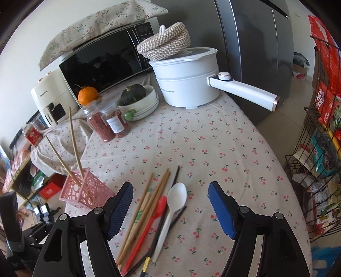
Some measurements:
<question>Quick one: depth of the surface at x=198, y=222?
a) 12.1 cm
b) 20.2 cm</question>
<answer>b</answer>
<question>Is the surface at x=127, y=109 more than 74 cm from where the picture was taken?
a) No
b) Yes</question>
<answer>a</answer>
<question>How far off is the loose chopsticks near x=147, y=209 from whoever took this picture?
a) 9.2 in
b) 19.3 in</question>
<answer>a</answer>
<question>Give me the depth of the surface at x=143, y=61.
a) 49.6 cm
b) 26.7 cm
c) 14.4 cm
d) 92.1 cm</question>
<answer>a</answer>
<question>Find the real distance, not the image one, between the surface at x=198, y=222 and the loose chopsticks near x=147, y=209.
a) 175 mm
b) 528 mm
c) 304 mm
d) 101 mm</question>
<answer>d</answer>
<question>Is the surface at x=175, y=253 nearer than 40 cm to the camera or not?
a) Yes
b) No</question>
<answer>a</answer>
